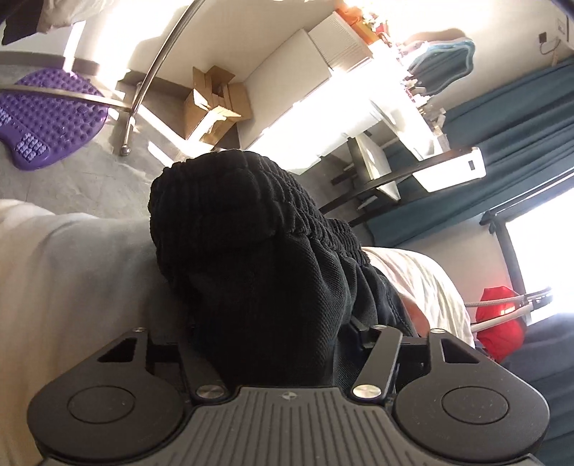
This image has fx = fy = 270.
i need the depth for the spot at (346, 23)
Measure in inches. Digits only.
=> 27.9
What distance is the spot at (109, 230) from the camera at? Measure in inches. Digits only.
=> 5.9
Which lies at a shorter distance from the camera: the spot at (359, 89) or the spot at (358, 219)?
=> spot at (359, 89)
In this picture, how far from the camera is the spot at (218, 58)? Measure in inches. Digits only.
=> 36.4
